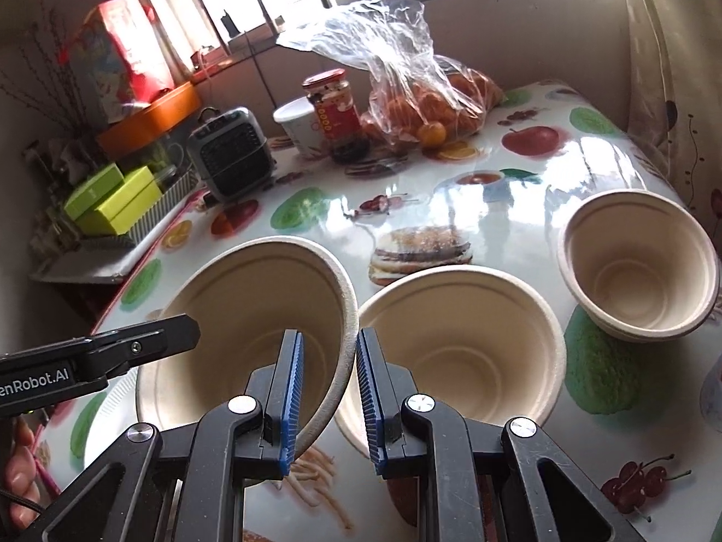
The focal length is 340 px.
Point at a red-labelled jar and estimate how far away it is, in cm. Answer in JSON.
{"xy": [330, 95], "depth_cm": 43.1}
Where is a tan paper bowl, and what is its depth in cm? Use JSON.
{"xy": [263, 289], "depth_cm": 18.7}
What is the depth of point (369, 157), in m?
0.483
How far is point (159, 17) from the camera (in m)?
0.646
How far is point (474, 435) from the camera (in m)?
0.069
